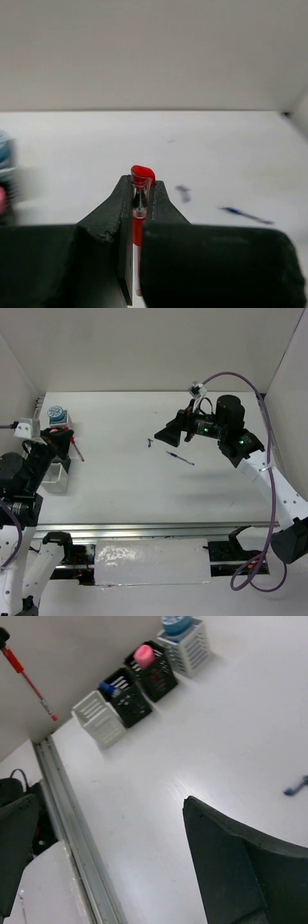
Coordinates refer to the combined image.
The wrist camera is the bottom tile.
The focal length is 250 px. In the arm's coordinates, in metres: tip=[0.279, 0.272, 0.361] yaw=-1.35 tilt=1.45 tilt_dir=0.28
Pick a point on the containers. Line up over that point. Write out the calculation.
Containers: at (99, 720)
Going straight down, the gripper lands at: (212, 881)
Error right in the picture ~ -0.172 m
Error up in the picture ~ 0.339 m
Picture right, in the arm's axes = (cos(yaw), sin(yaw)) = (cos(-1.35), sin(-1.35)) = (0.219, -0.976)
Picture up, in the arm's axes = (-sin(yaw), cos(yaw)) = (0.976, 0.219)
Move = error right * picture right + error up * picture up = -0.172 * (0.219, -0.976) + 0.339 * (0.976, 0.219) = (0.293, 0.242) m
Target = tip + move = (0.279, 0.272) + (0.293, 0.242) = (0.572, 0.514) m
Length of the move = sqrt(0.293**2 + 0.242**2) = 0.380 m
Lined up to begin with (within 0.02 m)? 0.380 >= 0.02, so no
